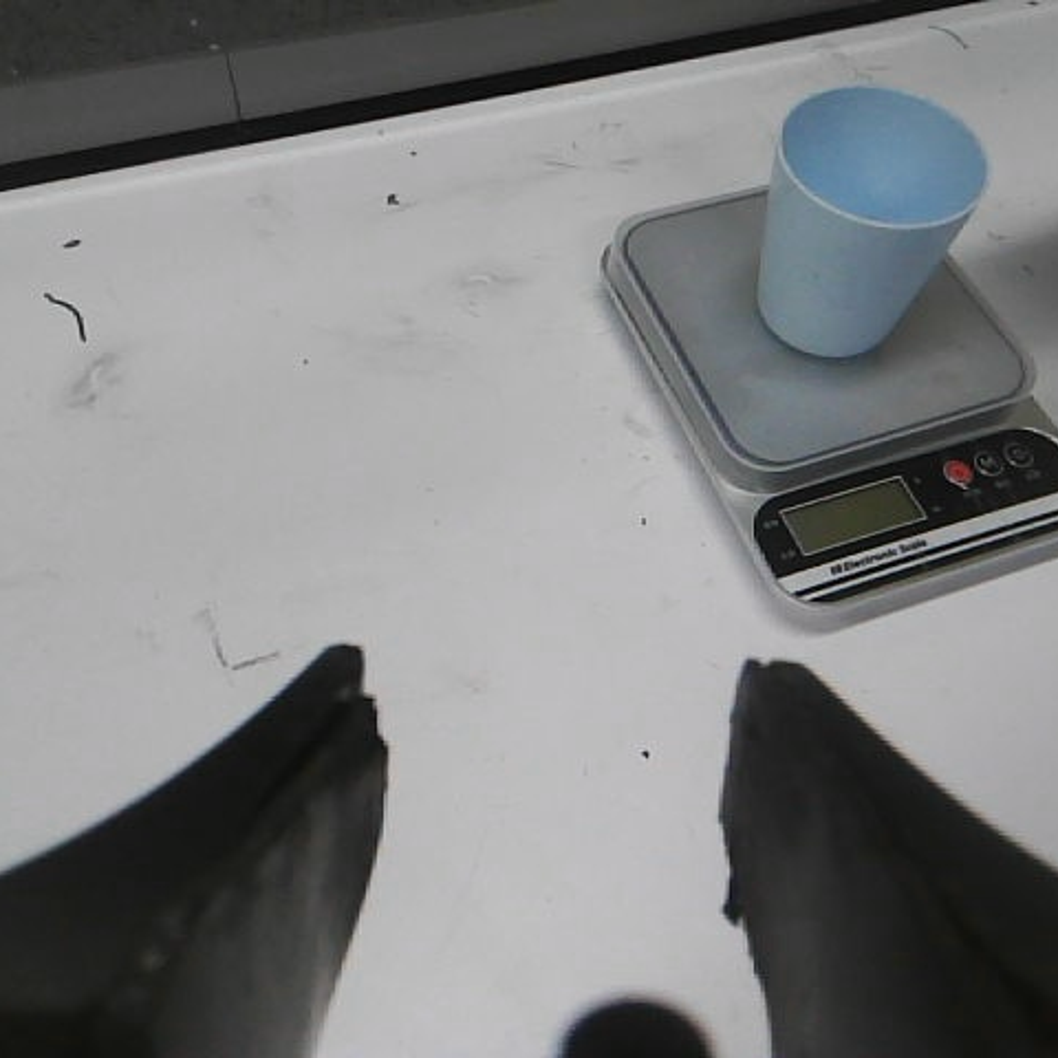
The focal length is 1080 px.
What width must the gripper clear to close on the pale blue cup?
2.6 inches
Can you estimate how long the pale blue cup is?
3.9 inches
